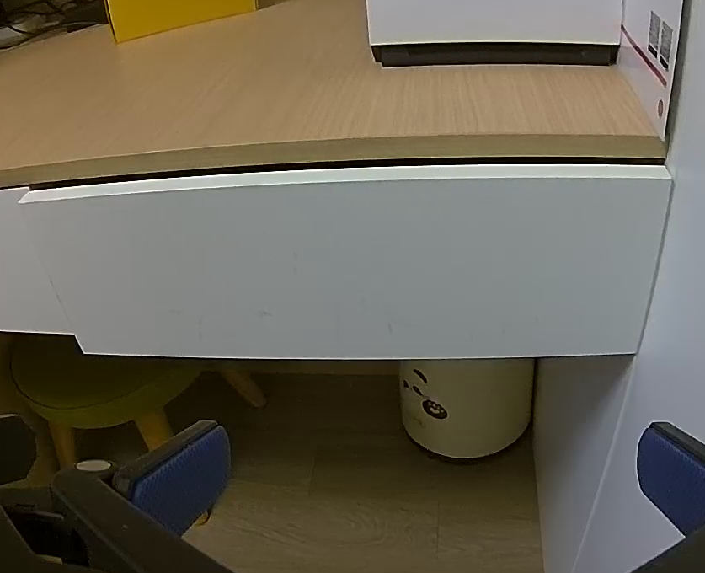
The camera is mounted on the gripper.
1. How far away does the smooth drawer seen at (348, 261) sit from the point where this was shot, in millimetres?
461 mm, roughly.
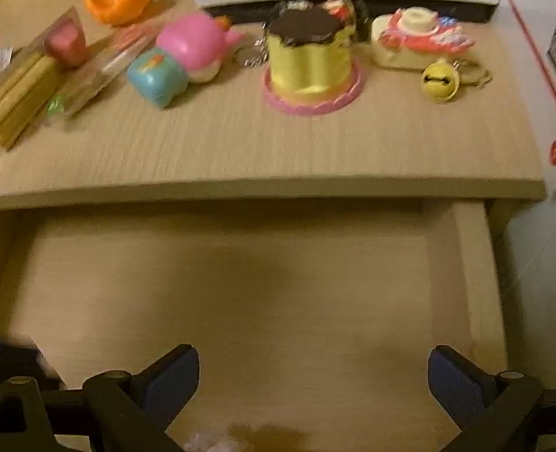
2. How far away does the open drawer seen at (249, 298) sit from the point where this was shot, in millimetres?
300 mm, roughly.
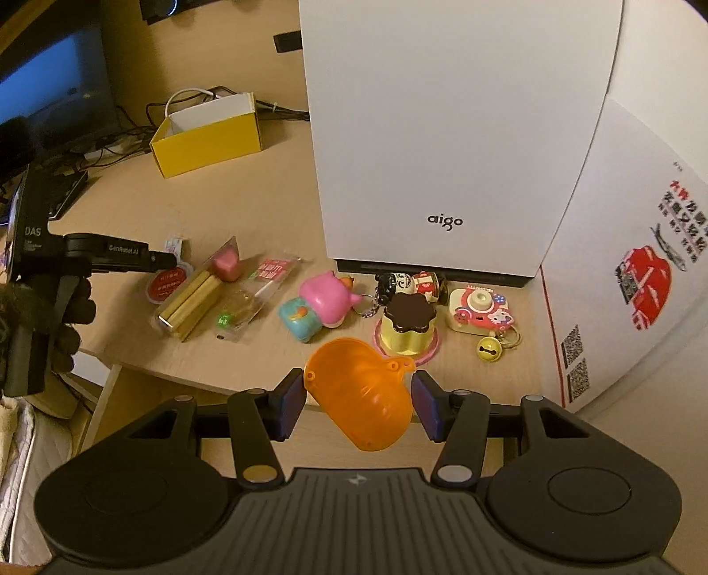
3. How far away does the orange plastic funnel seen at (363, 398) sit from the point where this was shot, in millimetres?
126 mm, roughly.
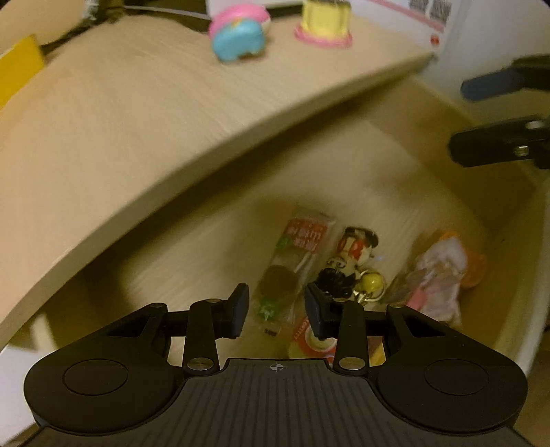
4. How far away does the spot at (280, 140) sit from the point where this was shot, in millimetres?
283 mm, roughly.
